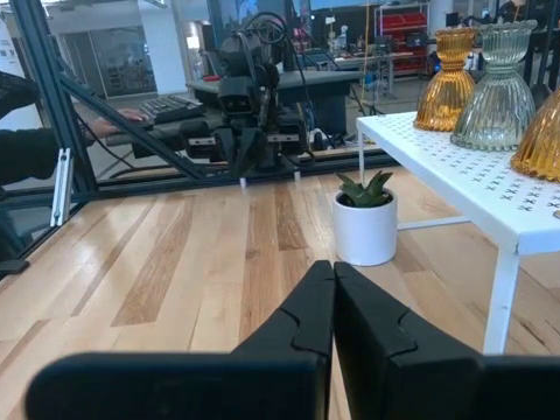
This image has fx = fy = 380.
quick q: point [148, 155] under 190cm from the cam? Yes.
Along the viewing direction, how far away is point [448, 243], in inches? The depth is 18.3in.
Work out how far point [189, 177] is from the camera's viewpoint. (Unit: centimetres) I'd estimate 75.5cm.
